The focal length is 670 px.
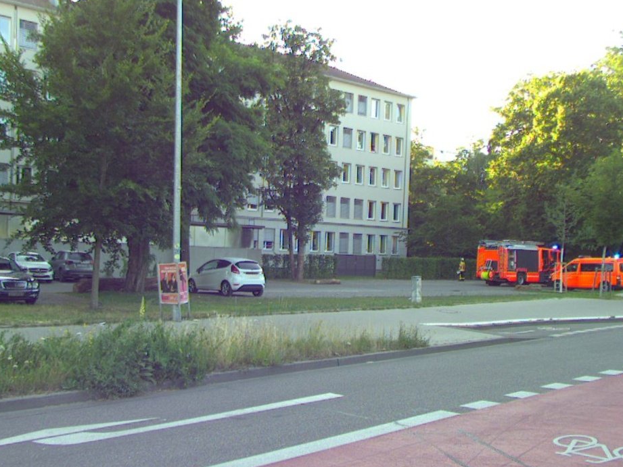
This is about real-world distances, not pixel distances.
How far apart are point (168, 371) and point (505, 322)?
12.6m

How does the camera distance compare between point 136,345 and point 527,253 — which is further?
point 527,253

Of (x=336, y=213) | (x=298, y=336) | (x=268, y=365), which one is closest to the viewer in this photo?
(x=268, y=365)

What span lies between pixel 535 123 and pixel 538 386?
67044mm

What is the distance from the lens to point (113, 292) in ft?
78.9

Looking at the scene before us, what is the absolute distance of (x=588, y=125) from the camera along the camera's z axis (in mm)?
60262

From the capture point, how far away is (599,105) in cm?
5963

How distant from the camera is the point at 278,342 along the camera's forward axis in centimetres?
1009

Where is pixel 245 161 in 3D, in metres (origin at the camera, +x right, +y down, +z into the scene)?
(-2.59, -2.67, 26.00)

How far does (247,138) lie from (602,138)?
47.4m

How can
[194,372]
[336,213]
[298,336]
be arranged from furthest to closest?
[336,213], [298,336], [194,372]

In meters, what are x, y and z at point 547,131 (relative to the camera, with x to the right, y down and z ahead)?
(20.42, -8.55, 62.92)

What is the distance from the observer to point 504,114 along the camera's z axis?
74839mm

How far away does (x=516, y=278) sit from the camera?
1964 inches

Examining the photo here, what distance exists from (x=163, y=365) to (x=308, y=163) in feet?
111

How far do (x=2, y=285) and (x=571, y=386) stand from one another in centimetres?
1522

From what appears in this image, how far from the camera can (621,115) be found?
61.4m

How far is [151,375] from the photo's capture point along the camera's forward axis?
820 cm

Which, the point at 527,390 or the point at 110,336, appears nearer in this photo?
the point at 110,336

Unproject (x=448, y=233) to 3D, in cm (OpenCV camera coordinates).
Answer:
(1281, 8, 6617)

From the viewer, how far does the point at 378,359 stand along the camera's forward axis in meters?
11.1

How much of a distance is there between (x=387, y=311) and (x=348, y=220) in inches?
1829
